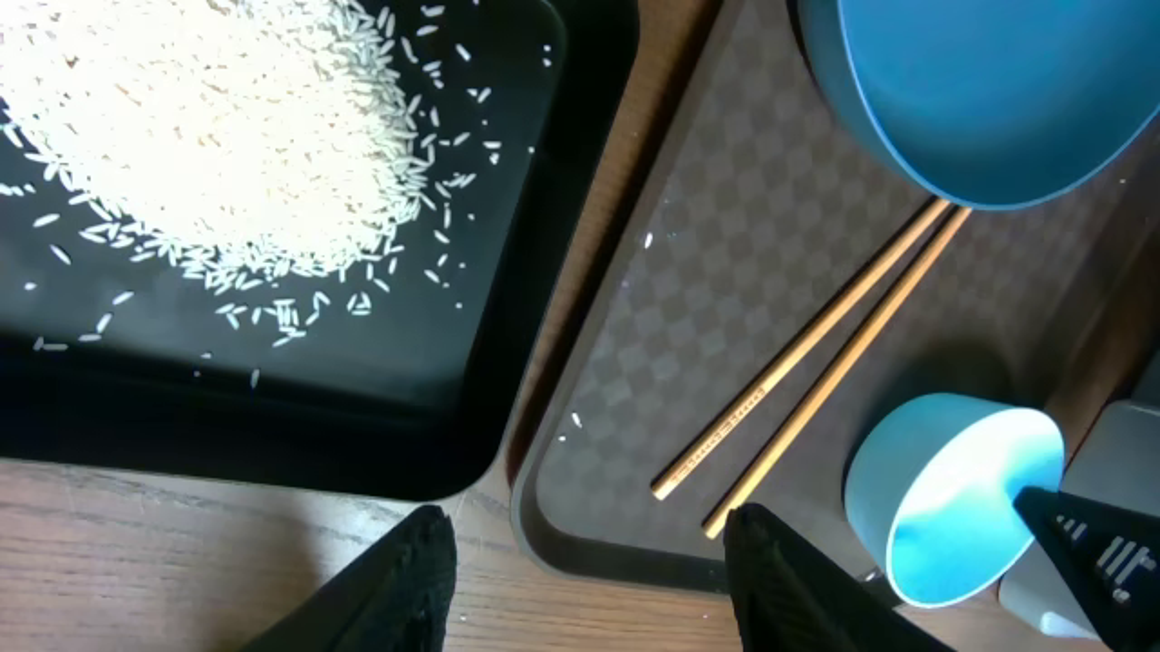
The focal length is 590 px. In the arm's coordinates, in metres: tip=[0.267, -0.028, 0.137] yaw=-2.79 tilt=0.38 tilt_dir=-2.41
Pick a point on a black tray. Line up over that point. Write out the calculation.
Black tray: pixel (372, 415)
Spot straight below the gripper: (448, 301)
Offset right in the image ≈ -0.032 m
Offset up in the image ≈ -0.045 m
Image right, in the arm's axes = (cos(yaw), sin(yaw)) = (cos(-2.79), sin(-2.79)) = (-0.939, -0.344)
Image up, in the arm's axes = (-sin(yaw), cos(yaw)) = (0.344, -0.939)
Move = offset right × image right + offset up × image up = -0.032 × (-0.939, -0.344) + (-0.045) × (0.344, -0.939) = (0.015, 0.053) m
Goal = tip + move = (0.267, -0.028) + (0.015, 0.053) = (0.282, 0.025) m
Length of the move = √(0.015² + 0.053²) = 0.055 m
Already lined up (within 0.02 m)? 0.055 ≥ 0.02, so no
